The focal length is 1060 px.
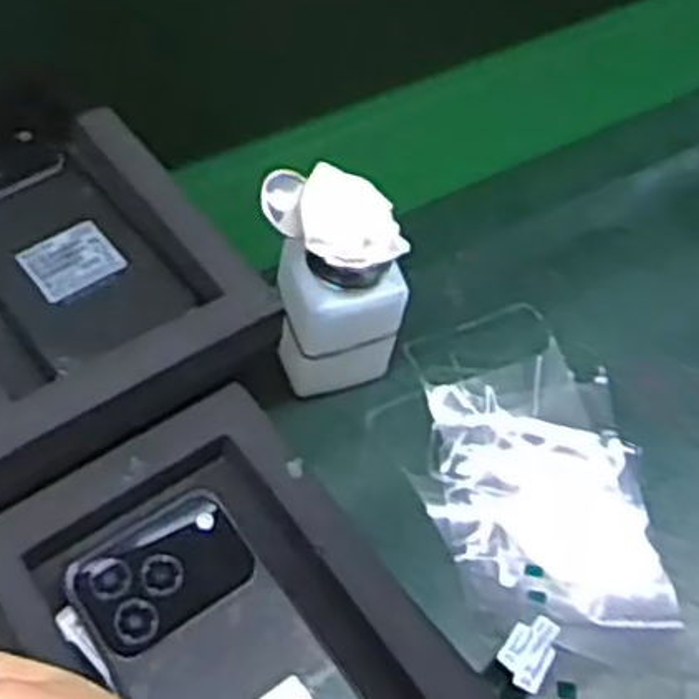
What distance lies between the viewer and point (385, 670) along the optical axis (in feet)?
1.43

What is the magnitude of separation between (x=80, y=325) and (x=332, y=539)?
0.466ft

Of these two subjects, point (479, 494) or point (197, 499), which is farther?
point (479, 494)

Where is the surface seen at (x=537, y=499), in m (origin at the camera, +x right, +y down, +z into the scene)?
(0.090, 0.070, 0.542)

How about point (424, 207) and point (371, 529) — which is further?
point (424, 207)

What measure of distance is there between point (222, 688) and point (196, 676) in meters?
0.01

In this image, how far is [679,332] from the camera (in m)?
0.61

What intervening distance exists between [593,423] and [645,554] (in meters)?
0.07

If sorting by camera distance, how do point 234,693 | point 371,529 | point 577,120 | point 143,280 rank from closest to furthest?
point 234,693
point 143,280
point 371,529
point 577,120

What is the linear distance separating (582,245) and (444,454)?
0.524 feet

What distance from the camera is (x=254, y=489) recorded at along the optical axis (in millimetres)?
466

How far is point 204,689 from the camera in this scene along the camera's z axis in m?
0.43

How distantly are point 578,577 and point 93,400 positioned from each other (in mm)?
244

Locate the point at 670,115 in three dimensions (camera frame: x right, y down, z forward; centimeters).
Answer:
(21.0, -15.5, 70.6)

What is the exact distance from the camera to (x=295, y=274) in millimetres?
511

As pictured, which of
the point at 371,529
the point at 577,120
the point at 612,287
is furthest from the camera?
the point at 577,120

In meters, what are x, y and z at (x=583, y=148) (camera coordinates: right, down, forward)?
(0.150, -0.130, 0.688)

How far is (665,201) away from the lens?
66.1cm

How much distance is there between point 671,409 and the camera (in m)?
0.58

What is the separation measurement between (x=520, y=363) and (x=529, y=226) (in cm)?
11.0

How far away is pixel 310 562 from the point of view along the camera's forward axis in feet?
1.49

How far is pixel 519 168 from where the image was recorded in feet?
2.22

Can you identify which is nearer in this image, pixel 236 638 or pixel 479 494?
pixel 236 638
